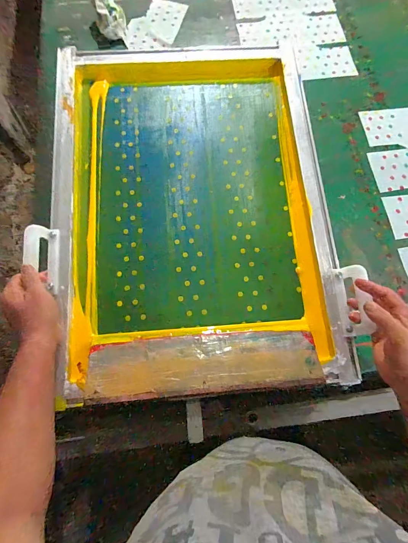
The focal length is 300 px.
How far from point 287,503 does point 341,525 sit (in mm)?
55

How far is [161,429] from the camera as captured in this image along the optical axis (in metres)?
0.458

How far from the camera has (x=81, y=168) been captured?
621 mm

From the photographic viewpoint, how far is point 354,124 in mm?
755

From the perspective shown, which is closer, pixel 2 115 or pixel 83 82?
pixel 83 82

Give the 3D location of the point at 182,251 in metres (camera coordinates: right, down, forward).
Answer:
(-0.043, -0.039, 0.592)

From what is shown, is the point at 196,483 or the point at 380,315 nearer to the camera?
the point at 196,483

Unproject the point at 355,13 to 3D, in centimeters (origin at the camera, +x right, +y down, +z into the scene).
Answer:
(45.0, -76.6, 89.7)

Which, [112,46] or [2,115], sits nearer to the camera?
[112,46]

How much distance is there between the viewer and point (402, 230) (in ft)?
2.149

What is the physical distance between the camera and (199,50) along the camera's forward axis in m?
0.687

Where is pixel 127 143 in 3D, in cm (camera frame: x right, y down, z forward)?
(-16.6, -27.6, 65.3)

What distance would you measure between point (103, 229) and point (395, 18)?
3.381 ft

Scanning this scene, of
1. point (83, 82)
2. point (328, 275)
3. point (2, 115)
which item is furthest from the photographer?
point (2, 115)

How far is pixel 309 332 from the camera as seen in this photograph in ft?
1.758

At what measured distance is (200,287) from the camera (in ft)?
1.891

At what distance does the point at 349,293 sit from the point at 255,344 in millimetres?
196

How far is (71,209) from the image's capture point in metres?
0.586

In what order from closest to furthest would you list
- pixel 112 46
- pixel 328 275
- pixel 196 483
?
1. pixel 196 483
2. pixel 328 275
3. pixel 112 46

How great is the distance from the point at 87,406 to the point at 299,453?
0.317 metres

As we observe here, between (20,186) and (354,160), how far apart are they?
69.93 inches

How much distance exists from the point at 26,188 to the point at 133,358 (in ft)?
5.639

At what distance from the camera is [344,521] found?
31.7cm
